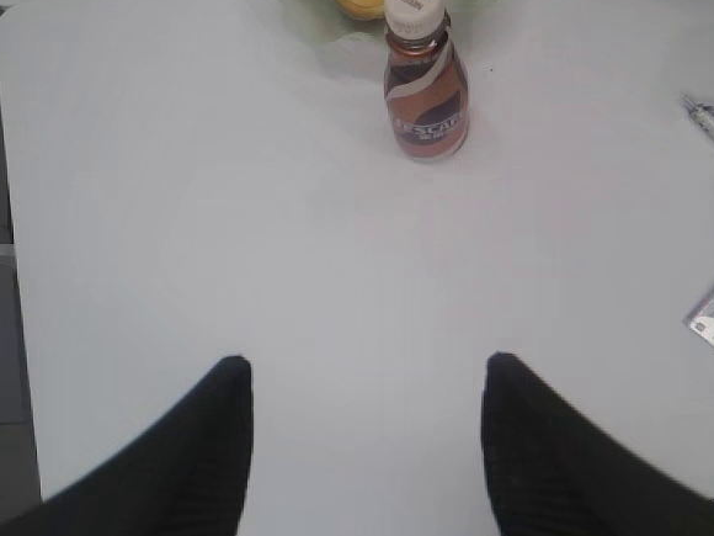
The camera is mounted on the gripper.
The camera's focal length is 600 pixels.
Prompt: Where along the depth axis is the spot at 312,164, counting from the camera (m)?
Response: approx. 0.487 m

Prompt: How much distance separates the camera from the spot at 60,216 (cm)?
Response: approx. 52.0 cm

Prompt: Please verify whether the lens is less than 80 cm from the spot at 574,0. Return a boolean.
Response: true

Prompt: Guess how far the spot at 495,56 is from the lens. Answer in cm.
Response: approx. 47.8 cm

